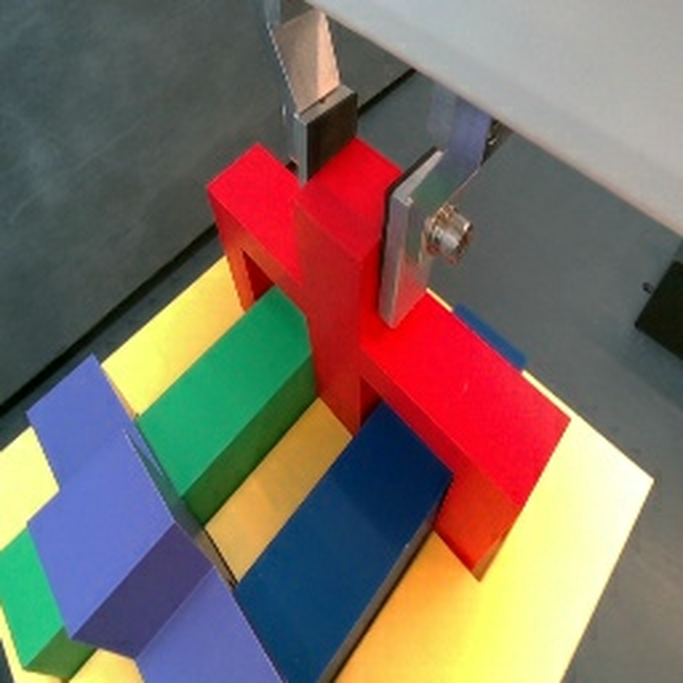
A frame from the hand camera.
- deeper object, the point at column 161, row 425 vs the point at column 100, row 220: the point at column 100, row 220
- depth to the point at column 28, row 102: 28.1 cm
- the point at column 28, row 513 depth value: 19.4 cm
- the point at column 100, row 220–the point at column 28, row 102 distance: 7.0 cm
- the point at column 470, row 273 range from camera: 31.4 cm
